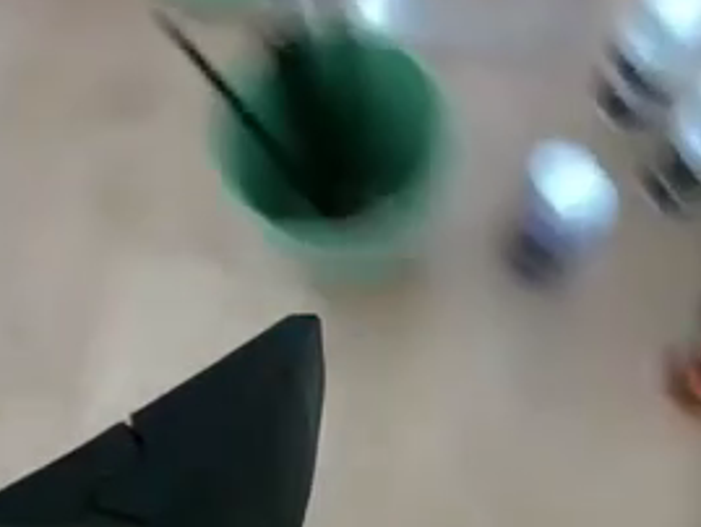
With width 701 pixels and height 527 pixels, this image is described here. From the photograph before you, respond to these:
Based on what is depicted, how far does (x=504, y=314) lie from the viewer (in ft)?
1.357

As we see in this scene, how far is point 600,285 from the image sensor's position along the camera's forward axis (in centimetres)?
41.2

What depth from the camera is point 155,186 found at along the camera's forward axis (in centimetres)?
43.7

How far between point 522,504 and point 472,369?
66 mm

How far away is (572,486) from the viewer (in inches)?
15.60

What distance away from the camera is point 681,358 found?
1.320 ft

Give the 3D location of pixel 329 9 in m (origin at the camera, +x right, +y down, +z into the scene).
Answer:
(-0.011, -0.140, 0.459)

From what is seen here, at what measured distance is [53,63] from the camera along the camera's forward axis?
459mm

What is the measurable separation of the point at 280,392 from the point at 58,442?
1.163 feet

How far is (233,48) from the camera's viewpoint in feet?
1.497

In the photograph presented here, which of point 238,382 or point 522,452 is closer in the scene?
point 238,382

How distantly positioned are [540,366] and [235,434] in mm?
349

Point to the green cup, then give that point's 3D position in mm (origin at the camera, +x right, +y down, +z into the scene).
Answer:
[334,152], at (-6, -47, 357)

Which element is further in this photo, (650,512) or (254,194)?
(650,512)

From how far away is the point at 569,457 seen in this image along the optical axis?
398 millimetres

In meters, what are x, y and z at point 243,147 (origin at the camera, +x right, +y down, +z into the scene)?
(-0.039, -0.043, 0.317)

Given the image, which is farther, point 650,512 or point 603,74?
point 603,74

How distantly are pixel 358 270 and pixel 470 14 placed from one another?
15.9 centimetres
